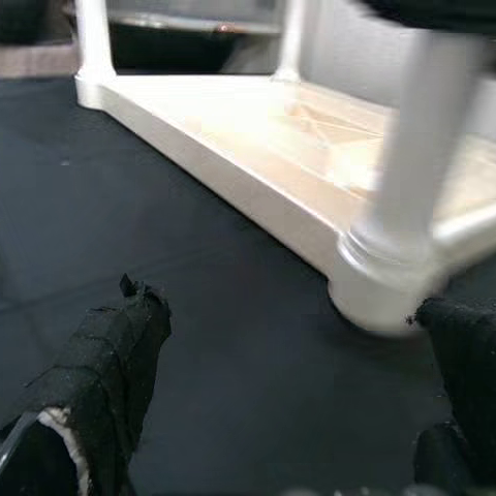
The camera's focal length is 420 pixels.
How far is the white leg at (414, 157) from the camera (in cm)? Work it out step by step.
Real size: about 13.5 cm
Edge pixels: (371, 330), (445, 34)
Apparent size = sqrt((445 - 371)^2 + (330 - 34)^2) = 305 px
Depth = focal length * real size / apparent size = 420 * 13.5 / 305 = 18.6 cm
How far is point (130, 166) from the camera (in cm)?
36.0
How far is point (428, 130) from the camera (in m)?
0.175
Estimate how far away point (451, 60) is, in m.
0.163
